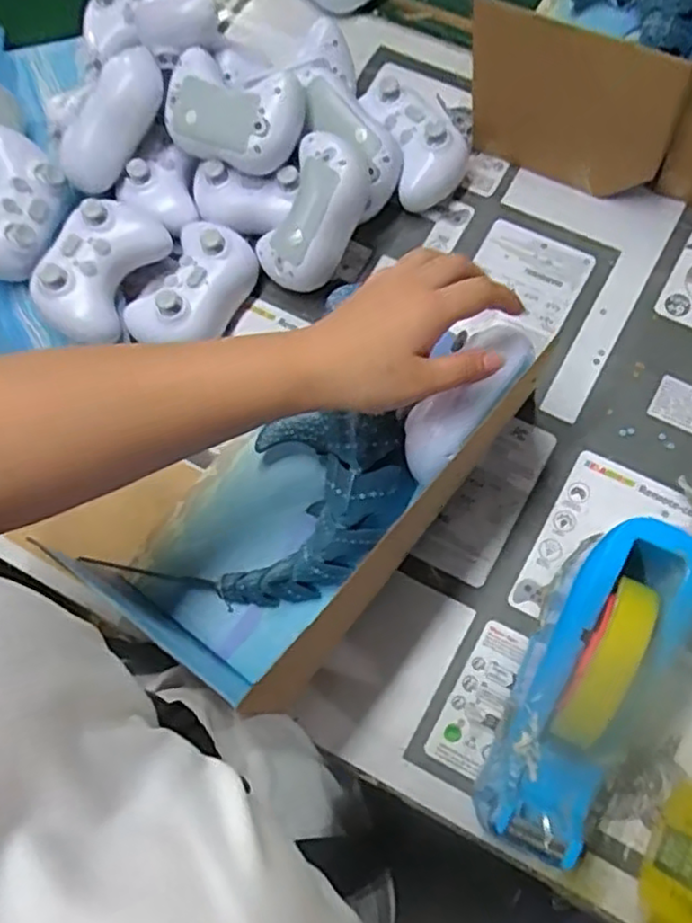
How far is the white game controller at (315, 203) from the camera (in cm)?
52.1
